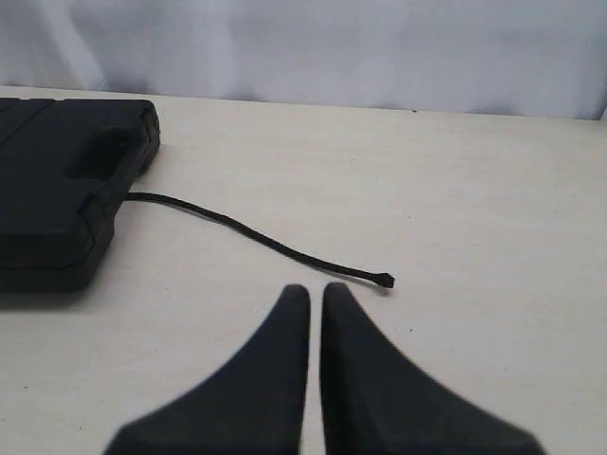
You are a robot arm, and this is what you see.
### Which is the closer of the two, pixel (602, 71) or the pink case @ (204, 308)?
I can't see the pink case here.

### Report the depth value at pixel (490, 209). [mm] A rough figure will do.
Approximately 505 mm.

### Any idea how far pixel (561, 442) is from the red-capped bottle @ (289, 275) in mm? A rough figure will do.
I don't see the red-capped bottle anywhere in the frame.

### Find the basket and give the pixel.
I don't see the basket anywhere in the frame.

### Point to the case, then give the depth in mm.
(57, 190), 371 mm

